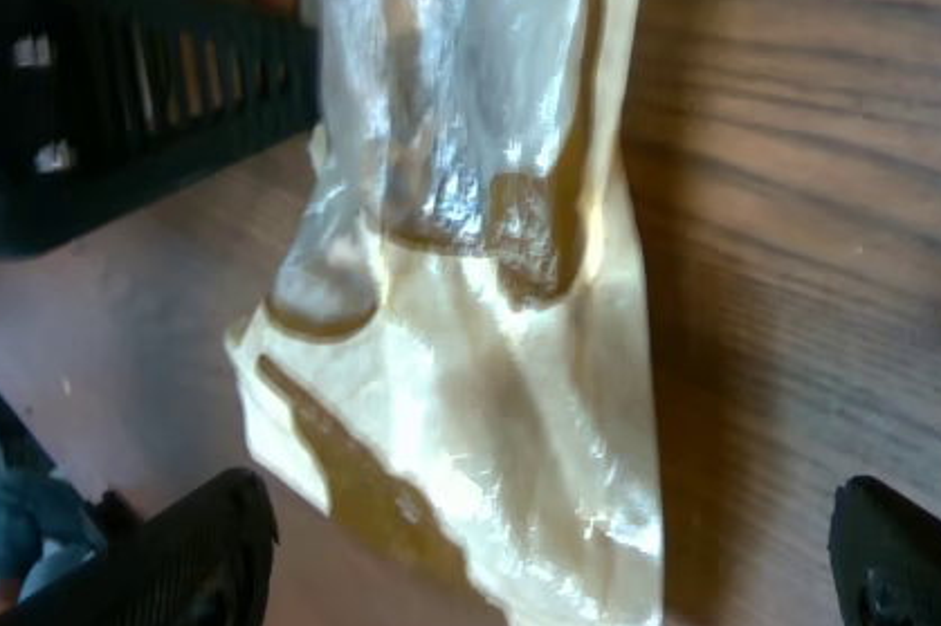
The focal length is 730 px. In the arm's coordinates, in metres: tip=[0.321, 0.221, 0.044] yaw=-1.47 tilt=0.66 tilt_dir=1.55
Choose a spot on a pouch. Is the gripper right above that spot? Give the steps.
Pouch: at (466, 295)
Where the gripper would land: (748, 354)
Gap right in the picture ≈ -0.041 m
Gap up in the picture ≈ 0.011 m
Picture right, in the arm's axes = (cos(yaw), sin(yaw)) = (cos(-1.47), sin(-1.47)) = (0.101, -0.995)
Picture up, in the arm's axes = (-sin(yaw), cos(yaw)) = (0.995, 0.101)
Move = gap right × picture right + gap up × picture up = -0.041 × (0.101, -0.995) + 0.011 × (0.995, 0.101) = (0.007, 0.042) m
Goal = tip + move = (0.321, 0.221) + (0.007, 0.042) = (0.328, 0.263) m
Length of the move = √(0.007² + 0.042²) = 0.043 m
Lined up (within 0.02 m)? 0.043 ≥ 0.02, so no
